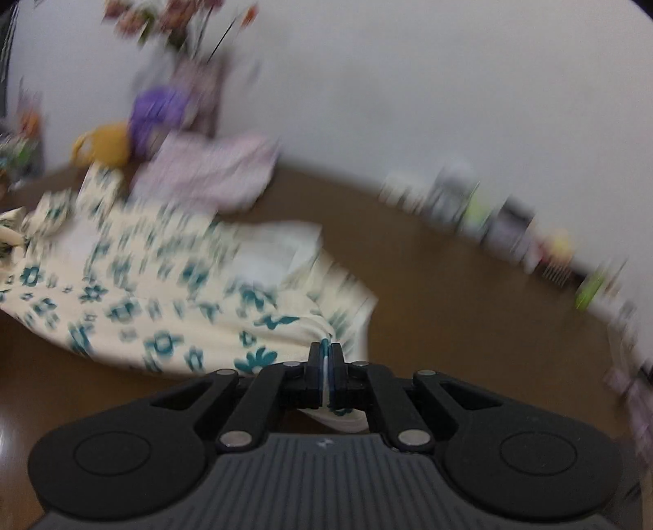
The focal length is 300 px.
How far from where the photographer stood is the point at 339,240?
0.433 m

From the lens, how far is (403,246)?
46.6cm

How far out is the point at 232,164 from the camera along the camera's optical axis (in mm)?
507

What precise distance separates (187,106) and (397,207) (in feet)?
1.682

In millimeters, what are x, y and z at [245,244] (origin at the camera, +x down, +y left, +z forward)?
(-37, 92, 341)

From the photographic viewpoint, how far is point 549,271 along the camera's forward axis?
54.7 centimetres

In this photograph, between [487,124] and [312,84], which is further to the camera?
[312,84]

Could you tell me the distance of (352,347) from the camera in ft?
0.817

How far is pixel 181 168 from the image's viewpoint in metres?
0.467

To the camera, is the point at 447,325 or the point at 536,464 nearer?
the point at 536,464

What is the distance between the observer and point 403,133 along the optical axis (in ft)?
2.040

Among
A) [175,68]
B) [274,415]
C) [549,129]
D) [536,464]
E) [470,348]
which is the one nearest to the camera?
[536,464]

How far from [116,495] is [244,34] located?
88.8 centimetres

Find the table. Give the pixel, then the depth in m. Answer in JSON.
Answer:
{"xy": [449, 305], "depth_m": 0.368}

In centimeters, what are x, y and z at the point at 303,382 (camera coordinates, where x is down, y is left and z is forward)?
(3.5, 0.8, 9.6)

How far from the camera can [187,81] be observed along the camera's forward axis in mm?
577

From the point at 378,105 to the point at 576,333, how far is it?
618 millimetres

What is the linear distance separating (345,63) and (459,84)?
0.852 ft
